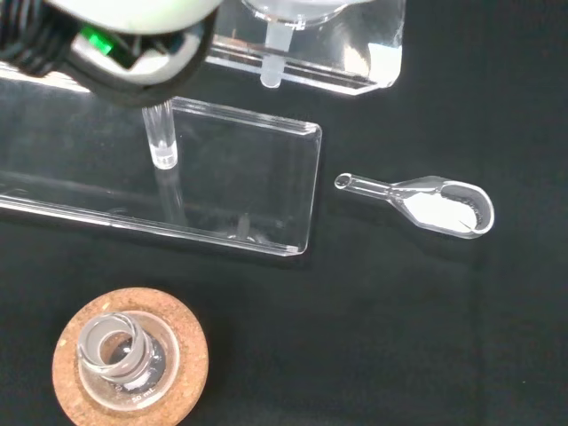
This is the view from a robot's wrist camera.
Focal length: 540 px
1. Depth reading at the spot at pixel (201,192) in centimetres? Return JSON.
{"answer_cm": 35.0}
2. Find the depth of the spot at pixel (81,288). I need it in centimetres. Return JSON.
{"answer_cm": 31.9}
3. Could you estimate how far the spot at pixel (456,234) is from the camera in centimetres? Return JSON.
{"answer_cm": 36.2}
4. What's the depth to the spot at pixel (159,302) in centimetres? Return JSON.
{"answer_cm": 29.4}
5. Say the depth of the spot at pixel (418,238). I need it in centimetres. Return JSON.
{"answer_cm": 36.0}
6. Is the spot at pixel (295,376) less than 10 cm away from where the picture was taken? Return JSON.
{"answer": false}
